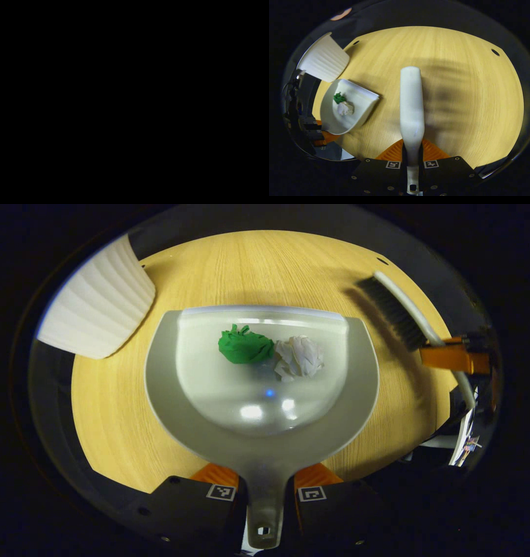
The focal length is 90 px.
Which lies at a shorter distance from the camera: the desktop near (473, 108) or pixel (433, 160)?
Looks like pixel (433, 160).
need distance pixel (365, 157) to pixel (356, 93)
Roughly 18.9cm in a straight line.
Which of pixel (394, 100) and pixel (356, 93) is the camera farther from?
Pixel (356, 93) is the more distant one.
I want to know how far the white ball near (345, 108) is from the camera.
Estimated at 18.3cm.
